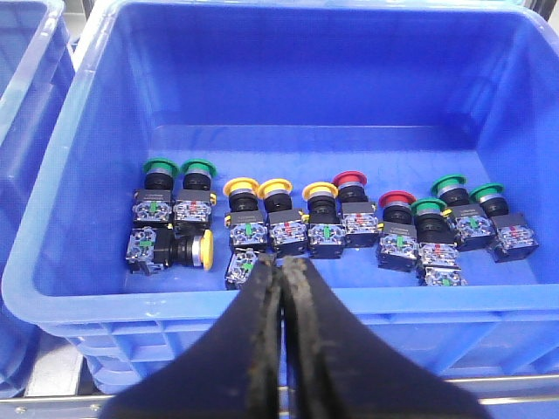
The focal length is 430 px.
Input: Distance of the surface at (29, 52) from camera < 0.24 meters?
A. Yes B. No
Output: B.
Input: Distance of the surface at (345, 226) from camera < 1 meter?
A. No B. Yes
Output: B.
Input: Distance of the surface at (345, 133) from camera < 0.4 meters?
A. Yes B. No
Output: B.
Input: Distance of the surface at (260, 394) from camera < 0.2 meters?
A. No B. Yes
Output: B.
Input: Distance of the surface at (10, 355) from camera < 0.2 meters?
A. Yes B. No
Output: B.
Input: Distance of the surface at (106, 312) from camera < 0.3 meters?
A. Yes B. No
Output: A.
